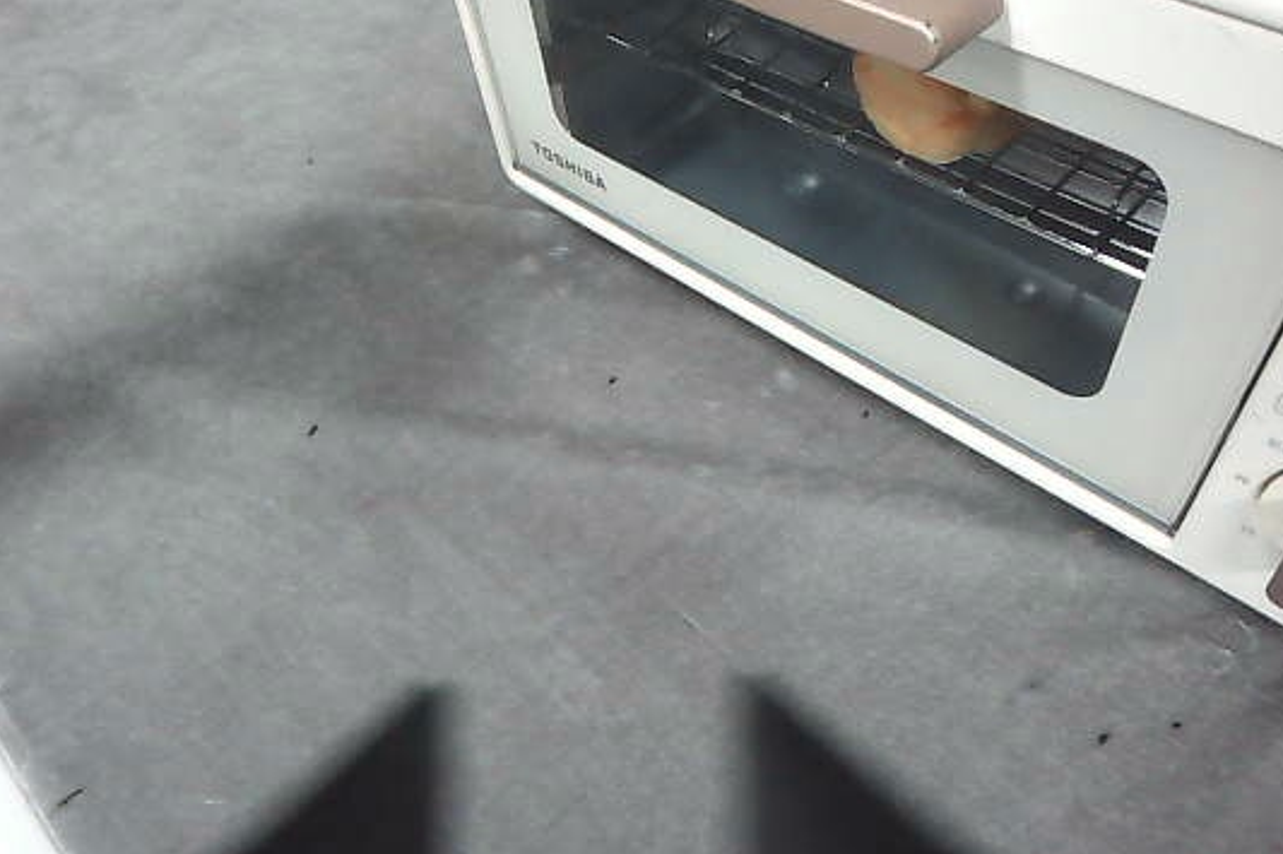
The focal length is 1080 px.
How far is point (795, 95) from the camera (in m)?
0.478
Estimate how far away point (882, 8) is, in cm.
23.8
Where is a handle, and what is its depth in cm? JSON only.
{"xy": [901, 10], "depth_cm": 23.6}
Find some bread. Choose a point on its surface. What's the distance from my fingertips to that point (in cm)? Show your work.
Where the fingertips would meet: at (595, 714), depth ≈ 12.3 cm
Bread: at (930, 119), depth ≈ 32.3 cm
Ahead = object depth − fingertip depth = 32.3 − 12.3 = 20.0 cm
Right of the fingertips ≈ 10.1 cm
Down from the fingertips ≈ -12.9 cm
Total distance = √(ahead² + right² + down²) = √(20.0² + 10.1² + (-12.9)²) = 25.9 cm
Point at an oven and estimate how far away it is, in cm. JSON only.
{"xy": [1019, 186], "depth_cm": 40.8}
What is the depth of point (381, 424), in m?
0.441
